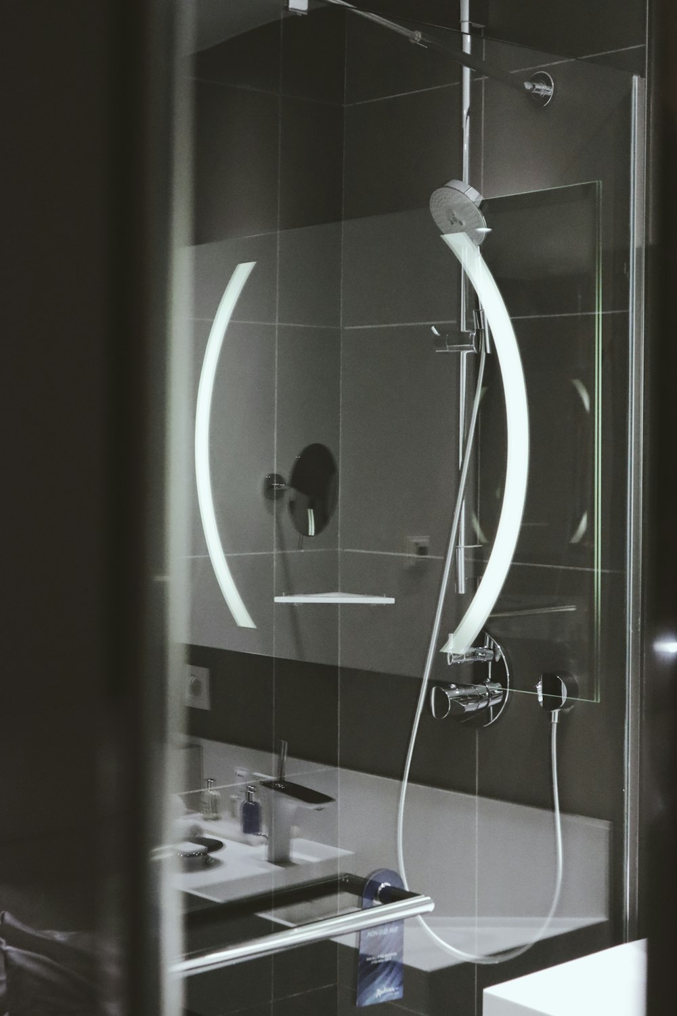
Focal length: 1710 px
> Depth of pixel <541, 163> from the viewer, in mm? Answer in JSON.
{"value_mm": 2485}
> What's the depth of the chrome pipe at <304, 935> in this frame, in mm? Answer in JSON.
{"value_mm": 2274}
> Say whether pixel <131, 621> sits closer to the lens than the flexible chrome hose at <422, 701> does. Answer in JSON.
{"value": true}
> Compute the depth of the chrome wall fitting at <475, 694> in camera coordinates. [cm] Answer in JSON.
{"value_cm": 245.2}
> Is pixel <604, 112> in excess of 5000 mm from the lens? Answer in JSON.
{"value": false}
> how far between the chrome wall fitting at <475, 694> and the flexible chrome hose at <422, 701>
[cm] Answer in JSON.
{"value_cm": 9.8}
